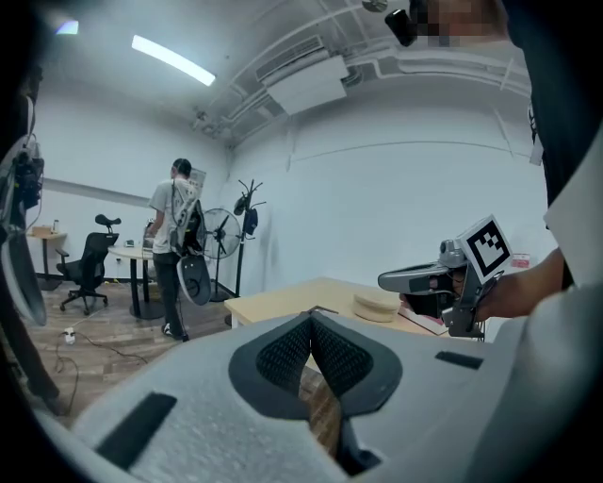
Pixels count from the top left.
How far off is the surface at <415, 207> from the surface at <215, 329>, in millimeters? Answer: 2318 mm
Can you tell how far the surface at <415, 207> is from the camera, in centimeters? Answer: 99.5 cm
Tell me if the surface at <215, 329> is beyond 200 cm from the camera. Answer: no
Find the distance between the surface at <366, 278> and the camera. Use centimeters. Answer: 117.0 cm
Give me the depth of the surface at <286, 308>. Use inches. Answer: 23.6 in
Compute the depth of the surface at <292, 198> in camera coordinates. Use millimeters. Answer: 1716 mm
